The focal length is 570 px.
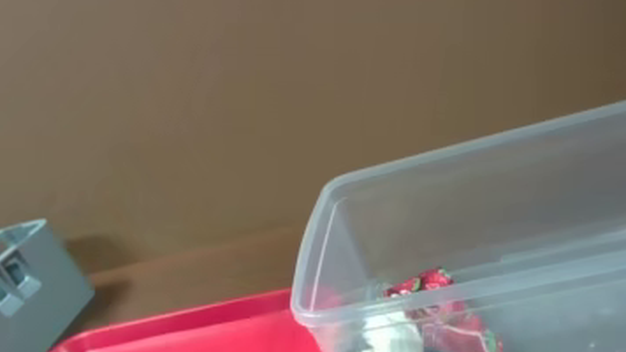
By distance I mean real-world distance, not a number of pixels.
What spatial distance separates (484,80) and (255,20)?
0.228 meters

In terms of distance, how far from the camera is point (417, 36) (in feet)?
1.802

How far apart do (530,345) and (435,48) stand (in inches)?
13.88

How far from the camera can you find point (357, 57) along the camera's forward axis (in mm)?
564

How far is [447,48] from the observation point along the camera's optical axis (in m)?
0.549

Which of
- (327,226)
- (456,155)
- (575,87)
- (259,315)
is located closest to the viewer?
(327,226)

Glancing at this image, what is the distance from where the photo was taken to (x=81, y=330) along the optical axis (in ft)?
1.914

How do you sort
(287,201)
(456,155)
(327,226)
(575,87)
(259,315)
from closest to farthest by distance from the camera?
(327,226) < (456,155) < (259,315) < (575,87) < (287,201)

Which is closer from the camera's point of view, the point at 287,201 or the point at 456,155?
the point at 456,155

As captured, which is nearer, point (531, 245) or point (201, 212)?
point (531, 245)

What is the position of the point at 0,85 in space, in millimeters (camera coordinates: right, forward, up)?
(-337, 633, 97)

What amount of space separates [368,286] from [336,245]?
0.074 meters

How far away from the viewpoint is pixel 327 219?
38.5cm

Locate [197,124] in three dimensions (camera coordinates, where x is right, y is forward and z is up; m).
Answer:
(-0.122, 0.616, 0.054)

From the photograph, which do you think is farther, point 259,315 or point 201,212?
point 201,212

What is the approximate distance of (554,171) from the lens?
15.95 inches

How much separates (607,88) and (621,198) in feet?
0.578

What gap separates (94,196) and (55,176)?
0.160ft

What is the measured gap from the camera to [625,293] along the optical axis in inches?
9.51

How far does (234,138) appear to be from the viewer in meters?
0.616

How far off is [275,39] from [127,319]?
31.4cm

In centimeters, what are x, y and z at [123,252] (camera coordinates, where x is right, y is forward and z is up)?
(-23.0, 69.6, -9.4)

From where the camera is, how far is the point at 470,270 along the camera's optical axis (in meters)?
0.441
